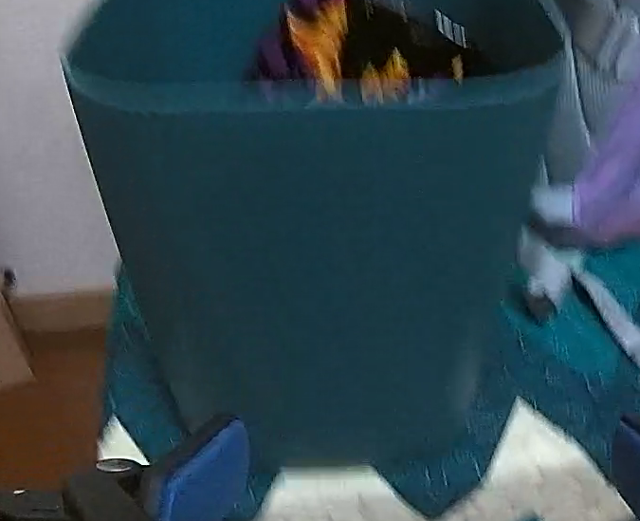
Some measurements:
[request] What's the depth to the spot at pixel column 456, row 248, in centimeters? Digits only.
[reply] 30.7
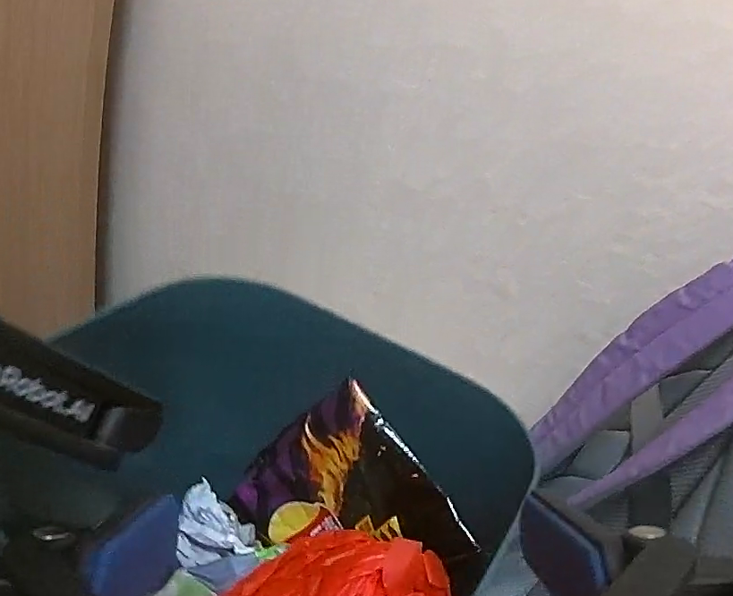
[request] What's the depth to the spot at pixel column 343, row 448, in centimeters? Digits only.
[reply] 35.3
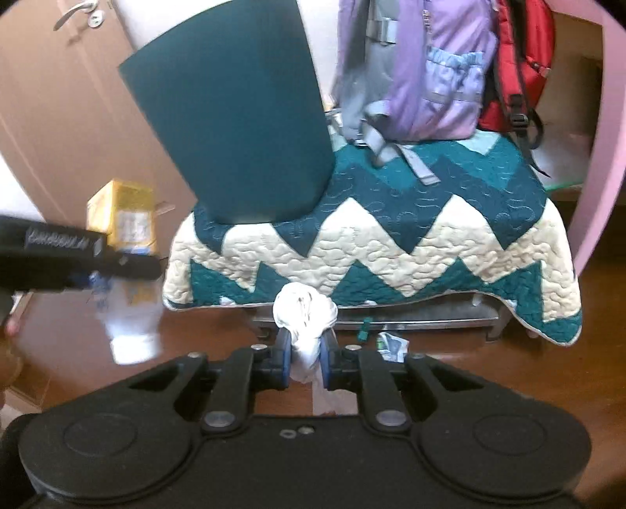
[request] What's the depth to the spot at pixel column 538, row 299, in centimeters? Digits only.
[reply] 34.0
